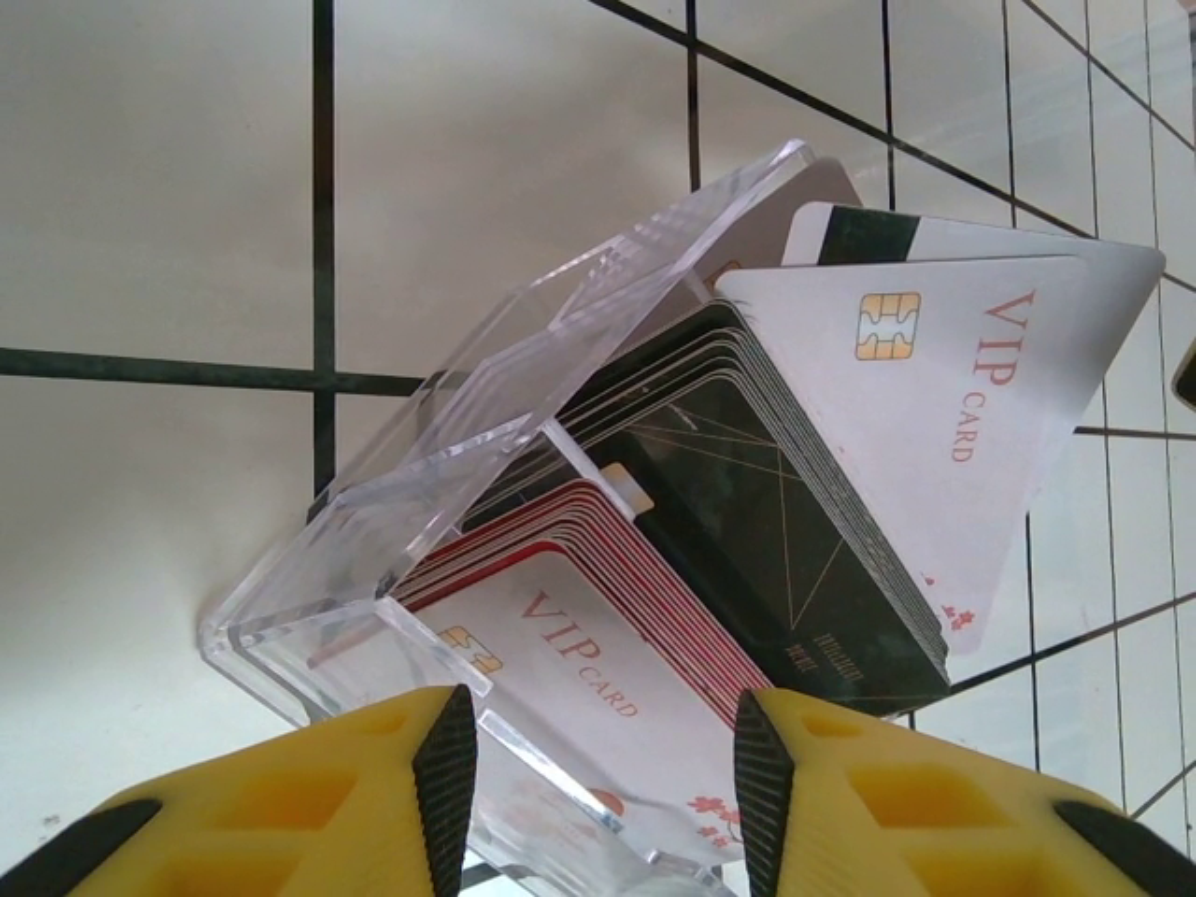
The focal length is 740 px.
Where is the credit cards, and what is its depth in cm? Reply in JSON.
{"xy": [935, 374], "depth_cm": 11.3}
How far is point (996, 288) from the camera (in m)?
0.106
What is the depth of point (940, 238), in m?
0.105
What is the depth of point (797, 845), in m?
0.068
